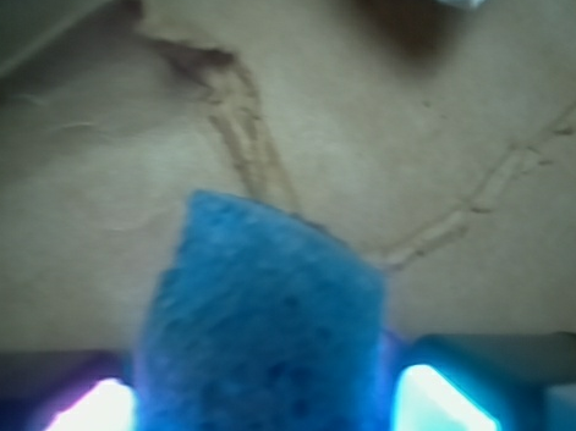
**Is the point at x=407, y=176 less than 10 cm out from the lens? Return a boolean.**
True

**Is the point at x=42, y=67 less than 3 cm out from the lens? Return a boolean.**
False

**Is the point at x=118, y=99 less than 10 cm out from the lens? Return a boolean.**
True

**Is the point at x=332, y=147 less than 4.6 cm out from the lens? Return a boolean.**
False

**Is the point at x=146, y=108 less than 3 cm out from the lens? Return a boolean.**
False

**Is the point at x=89, y=314 less than 9 cm out from the lens? Return a boolean.**
True

